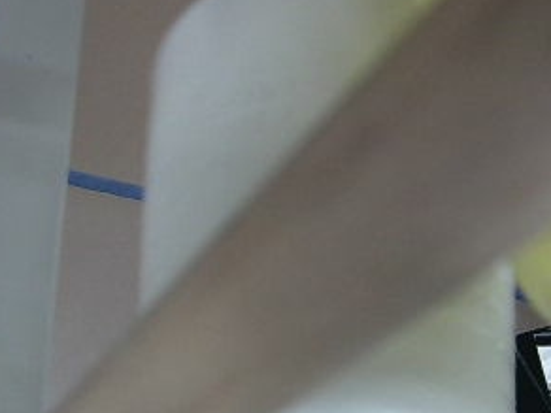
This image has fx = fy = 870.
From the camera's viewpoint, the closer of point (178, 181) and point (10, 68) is point (178, 181).
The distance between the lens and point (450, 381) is 12.0 centimeters.
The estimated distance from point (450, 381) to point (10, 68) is 11.4 centimeters.
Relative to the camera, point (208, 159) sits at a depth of 13.0 centimeters.
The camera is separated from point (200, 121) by 13.3 centimeters.
